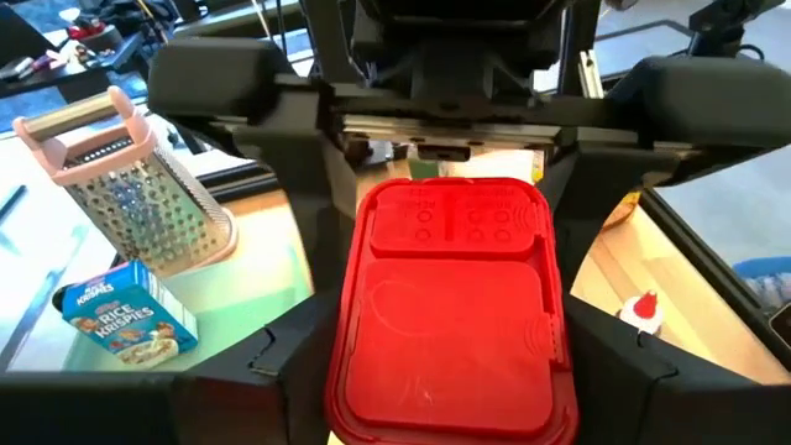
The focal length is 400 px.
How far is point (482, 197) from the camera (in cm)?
9.7
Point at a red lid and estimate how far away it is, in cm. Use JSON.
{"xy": [451, 365], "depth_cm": 7.6}
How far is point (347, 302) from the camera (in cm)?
8.8
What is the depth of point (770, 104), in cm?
10.5
